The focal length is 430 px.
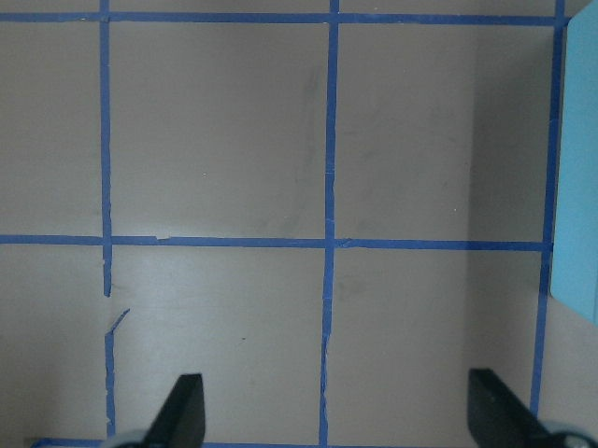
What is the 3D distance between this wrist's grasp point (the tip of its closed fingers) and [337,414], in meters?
0.380

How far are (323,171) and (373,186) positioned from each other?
5.7cm

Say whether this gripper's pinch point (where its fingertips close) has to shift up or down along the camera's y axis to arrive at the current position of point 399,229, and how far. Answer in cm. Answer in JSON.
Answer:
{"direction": "up", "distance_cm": 5.1}

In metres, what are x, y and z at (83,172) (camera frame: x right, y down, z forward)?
(-0.244, -0.054, 0.476)

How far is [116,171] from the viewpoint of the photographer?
476 millimetres

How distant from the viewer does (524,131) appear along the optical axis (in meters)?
0.468

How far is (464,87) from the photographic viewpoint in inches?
18.31

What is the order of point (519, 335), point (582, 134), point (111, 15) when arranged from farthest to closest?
point (519, 335), point (111, 15), point (582, 134)

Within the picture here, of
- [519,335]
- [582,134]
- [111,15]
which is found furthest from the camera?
[519,335]

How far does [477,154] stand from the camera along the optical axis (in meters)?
0.471

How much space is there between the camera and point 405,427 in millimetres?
502

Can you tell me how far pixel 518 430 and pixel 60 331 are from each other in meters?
0.513

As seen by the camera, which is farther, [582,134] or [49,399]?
[49,399]

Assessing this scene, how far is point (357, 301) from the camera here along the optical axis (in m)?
0.488

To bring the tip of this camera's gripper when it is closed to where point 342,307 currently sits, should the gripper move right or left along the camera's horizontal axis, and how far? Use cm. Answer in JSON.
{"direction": "right", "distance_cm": 3.2}

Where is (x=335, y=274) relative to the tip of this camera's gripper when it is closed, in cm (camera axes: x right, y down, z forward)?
(2.4, 0.1, 32.6)

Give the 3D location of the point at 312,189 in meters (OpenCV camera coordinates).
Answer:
(0.009, -0.035, 0.477)

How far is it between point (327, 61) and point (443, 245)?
23.9 centimetres

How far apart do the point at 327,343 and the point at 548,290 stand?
25.6cm

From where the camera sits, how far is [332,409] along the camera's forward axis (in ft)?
1.642

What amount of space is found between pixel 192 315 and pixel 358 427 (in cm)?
23.2

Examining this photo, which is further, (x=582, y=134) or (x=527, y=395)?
(x=527, y=395)

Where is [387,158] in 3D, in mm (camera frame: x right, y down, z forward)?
(90, -69, 473)

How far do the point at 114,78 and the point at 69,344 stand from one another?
1.000ft

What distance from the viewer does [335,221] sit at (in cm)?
48.0

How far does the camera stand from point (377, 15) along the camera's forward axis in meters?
0.459
